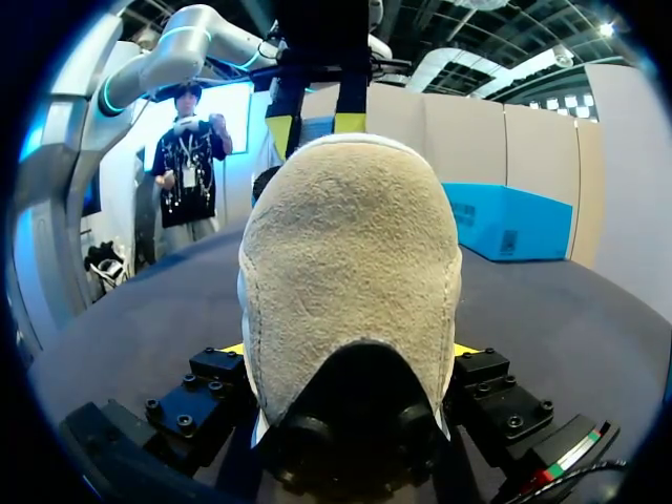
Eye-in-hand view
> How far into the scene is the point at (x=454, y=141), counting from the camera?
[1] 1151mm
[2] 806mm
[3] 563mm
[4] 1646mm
[4]
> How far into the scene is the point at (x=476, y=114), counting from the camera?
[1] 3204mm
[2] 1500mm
[2]
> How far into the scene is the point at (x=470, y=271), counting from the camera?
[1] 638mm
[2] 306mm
[2]
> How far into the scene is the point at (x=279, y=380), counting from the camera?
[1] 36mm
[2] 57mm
[2]
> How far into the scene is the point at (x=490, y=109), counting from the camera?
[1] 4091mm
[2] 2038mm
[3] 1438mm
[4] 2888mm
[3]
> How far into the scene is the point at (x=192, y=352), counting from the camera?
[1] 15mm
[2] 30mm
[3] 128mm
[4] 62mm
[3]
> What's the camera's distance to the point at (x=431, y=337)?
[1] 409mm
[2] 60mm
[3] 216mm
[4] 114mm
[2]
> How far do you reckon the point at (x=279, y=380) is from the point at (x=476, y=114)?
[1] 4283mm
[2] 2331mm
[2]
